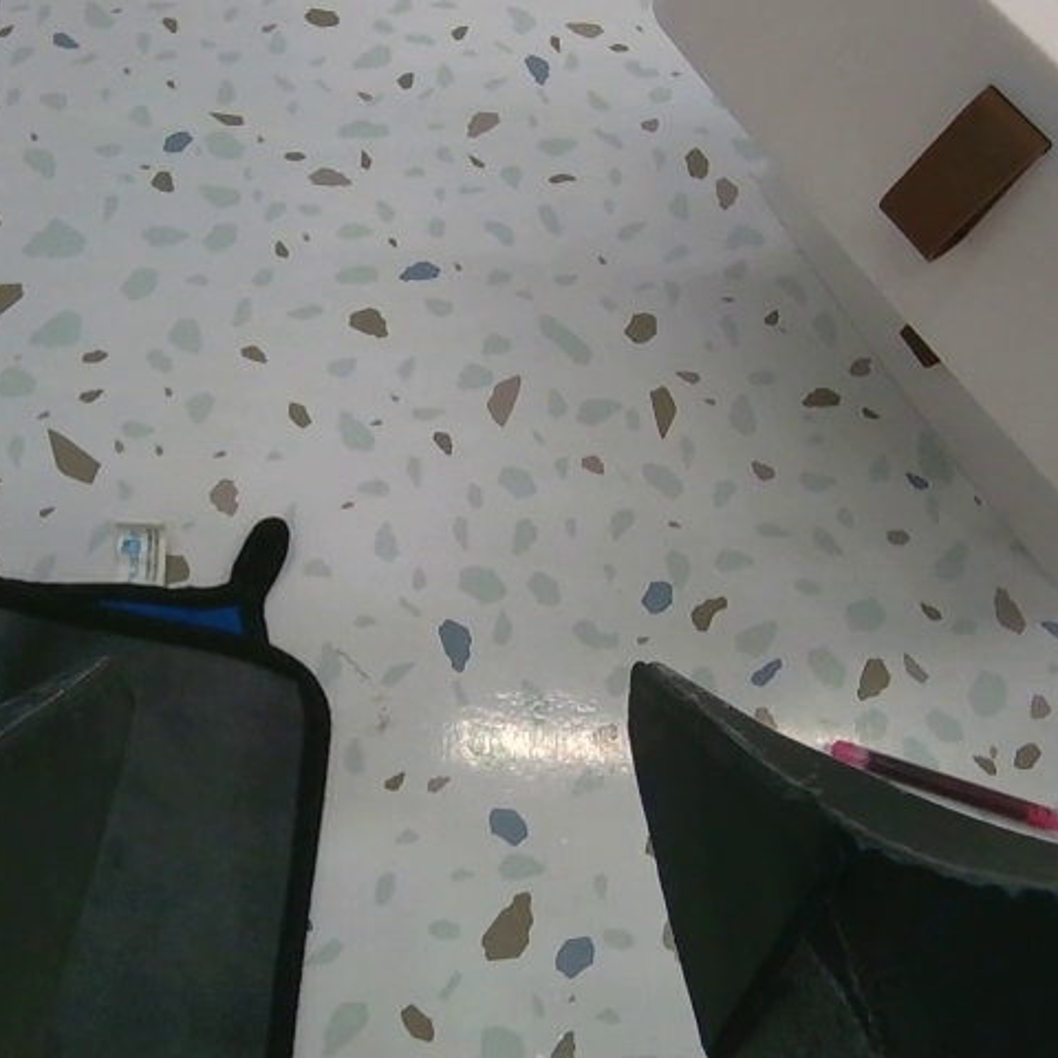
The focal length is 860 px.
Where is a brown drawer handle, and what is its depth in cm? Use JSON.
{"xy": [955, 181], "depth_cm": 20.4}
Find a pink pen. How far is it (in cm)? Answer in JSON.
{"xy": [1039, 816], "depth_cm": 33.6}
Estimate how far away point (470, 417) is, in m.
0.391
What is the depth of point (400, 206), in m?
0.431
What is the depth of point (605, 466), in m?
0.386
